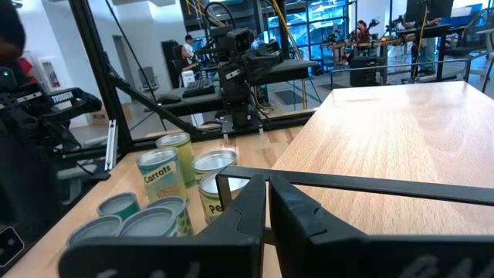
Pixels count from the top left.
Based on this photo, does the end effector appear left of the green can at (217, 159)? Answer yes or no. No.
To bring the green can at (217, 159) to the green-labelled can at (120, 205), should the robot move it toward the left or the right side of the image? Left.
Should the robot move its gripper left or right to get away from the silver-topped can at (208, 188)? Right.
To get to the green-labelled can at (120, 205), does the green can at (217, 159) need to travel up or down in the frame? Down.
